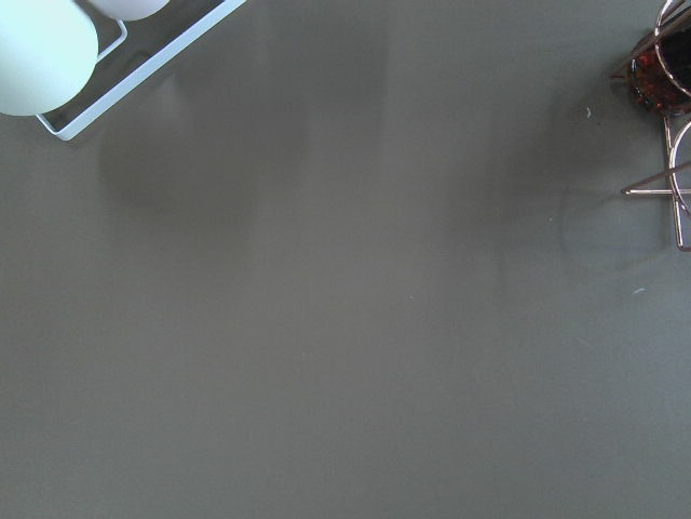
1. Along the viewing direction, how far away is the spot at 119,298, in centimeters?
I'd say 34.7 centimeters.
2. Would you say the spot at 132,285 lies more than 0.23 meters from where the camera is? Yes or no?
Yes
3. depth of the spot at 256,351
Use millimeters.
348 millimeters, roughly.
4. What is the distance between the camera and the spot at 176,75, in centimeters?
It's about 36.5 centimeters away.
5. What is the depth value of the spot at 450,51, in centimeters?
Approximately 37.6 centimeters.
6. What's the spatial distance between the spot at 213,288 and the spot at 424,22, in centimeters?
25.1 centimeters
